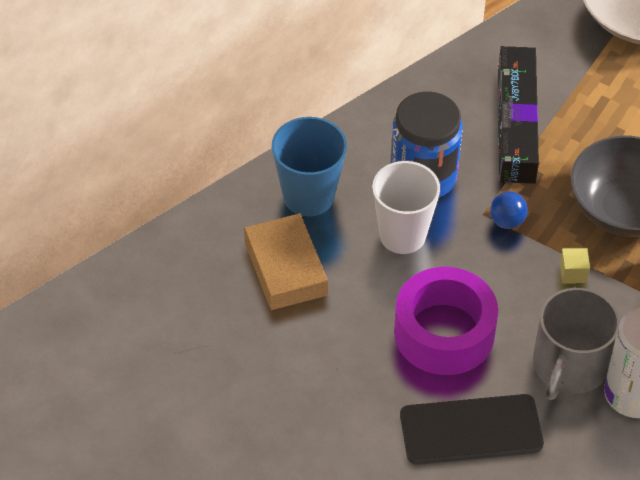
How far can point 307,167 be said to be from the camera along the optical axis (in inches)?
88.12

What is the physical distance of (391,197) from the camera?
7.168ft

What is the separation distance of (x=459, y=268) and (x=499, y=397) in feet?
0.501

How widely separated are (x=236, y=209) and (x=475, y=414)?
1.262 ft

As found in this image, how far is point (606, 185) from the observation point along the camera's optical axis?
2.242 meters

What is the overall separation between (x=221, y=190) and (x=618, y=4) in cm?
57.5

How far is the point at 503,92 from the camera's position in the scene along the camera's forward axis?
89.83 inches

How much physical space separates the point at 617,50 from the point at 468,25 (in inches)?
28.40

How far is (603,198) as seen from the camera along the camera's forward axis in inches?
87.84

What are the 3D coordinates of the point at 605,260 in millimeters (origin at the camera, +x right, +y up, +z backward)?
(324, -23, -2182)

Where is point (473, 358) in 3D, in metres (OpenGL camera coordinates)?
(0.166, -0.128, -2.076)

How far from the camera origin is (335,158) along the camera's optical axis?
220.3 cm

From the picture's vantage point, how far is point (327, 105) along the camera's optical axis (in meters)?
2.960

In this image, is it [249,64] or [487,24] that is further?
[249,64]

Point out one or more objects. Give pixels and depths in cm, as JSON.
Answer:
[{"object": "phone", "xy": [471, 429], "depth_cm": 203.7}, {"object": "box", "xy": [518, 115], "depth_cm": 226.0}]

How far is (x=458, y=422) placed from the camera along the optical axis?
204.2cm

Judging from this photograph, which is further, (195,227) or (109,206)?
(109,206)

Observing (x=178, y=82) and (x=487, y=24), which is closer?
(x=487, y=24)
